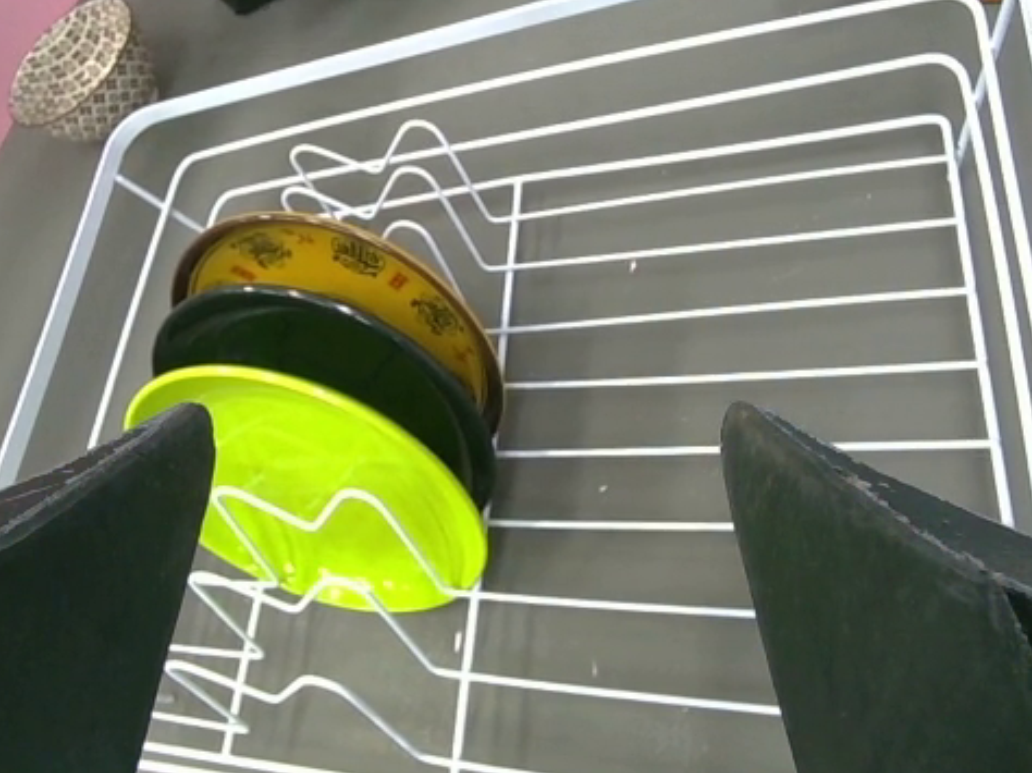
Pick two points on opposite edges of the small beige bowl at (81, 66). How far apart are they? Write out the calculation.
True size ≈ 10.1 cm
Opposite edges: (29, 128), (138, 31)
Size in pixels = √((138 - 29)² + (128 - 31)²) = 146 px
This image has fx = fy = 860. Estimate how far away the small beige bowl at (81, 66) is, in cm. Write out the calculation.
Distance = focal length · true size / size in pixels = 860 · 10.1 / 146 = 59.5 cm
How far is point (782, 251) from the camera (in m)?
0.373
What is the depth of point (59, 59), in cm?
61.3
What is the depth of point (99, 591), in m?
0.104
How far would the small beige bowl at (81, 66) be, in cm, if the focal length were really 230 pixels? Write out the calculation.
Distance = focal length · true size / size in pixels = 230 · 10.1 / 146 = 15.9 cm
